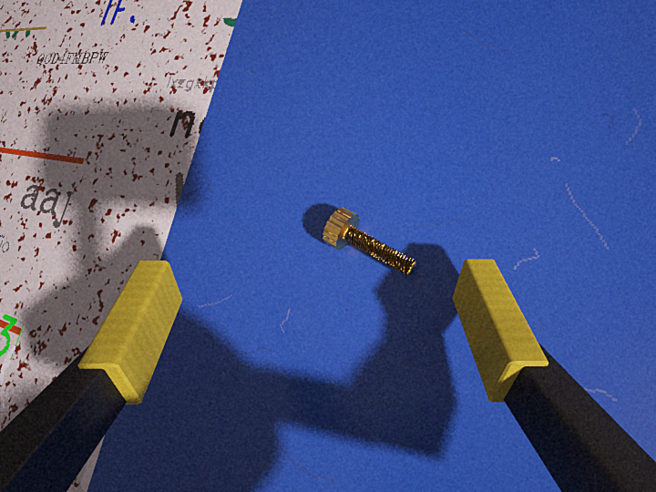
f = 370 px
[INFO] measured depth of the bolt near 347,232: 12.8 centimetres.
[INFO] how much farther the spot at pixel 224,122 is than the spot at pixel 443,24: 2.6 centimetres.
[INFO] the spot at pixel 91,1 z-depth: 22.9 centimetres.
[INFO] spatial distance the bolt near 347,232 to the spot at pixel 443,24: 9.2 centimetres.
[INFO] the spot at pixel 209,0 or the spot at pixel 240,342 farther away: The spot at pixel 209,0.
